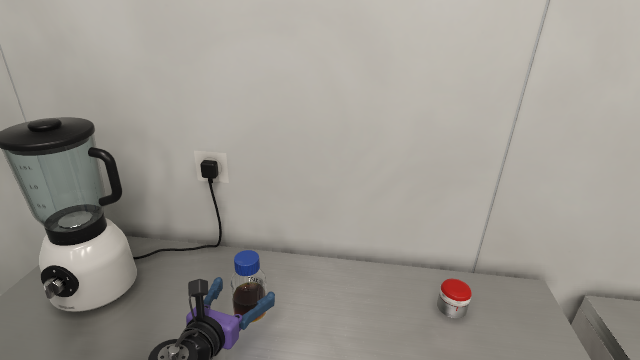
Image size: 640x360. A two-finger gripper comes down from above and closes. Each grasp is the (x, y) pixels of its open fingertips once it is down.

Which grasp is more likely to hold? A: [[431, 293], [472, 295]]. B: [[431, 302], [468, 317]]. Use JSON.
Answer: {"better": "A", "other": "slips"}

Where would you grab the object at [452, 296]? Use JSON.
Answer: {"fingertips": [[434, 292], [474, 305]]}

